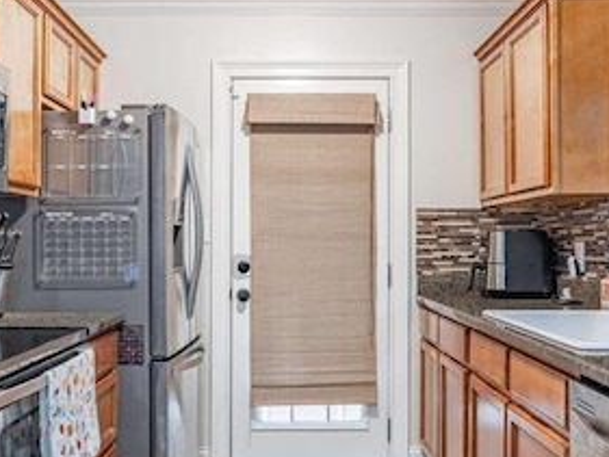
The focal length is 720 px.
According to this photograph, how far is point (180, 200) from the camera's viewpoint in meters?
2.95

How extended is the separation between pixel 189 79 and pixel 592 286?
218cm

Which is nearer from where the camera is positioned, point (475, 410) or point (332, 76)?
point (475, 410)

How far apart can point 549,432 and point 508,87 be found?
1.78 metres

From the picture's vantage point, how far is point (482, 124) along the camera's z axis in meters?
3.64

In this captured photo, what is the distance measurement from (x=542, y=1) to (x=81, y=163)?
6.05ft

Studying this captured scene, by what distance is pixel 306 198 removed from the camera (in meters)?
3.68

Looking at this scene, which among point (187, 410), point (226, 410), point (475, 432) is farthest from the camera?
point (226, 410)

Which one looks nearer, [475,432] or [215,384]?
[475,432]

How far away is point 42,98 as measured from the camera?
2.80m

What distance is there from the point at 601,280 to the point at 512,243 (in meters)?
0.50

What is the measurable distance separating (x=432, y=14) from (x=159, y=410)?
240cm

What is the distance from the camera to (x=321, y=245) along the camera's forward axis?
12.0ft

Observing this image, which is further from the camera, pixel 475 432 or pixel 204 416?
pixel 204 416

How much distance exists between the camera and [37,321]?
2.44 metres

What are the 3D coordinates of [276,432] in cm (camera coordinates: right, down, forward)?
(-15, 105, 367)

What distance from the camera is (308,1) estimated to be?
375 cm

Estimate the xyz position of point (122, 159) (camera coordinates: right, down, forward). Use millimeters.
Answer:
(-705, -263, 2827)

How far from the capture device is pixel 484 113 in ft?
11.8

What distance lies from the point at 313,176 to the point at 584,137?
55.1 inches

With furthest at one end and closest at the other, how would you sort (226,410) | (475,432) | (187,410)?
(226,410)
(187,410)
(475,432)

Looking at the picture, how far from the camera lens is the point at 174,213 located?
2873 millimetres

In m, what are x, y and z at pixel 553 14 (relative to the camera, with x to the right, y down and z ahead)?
(0.91, -0.78, 2.72)
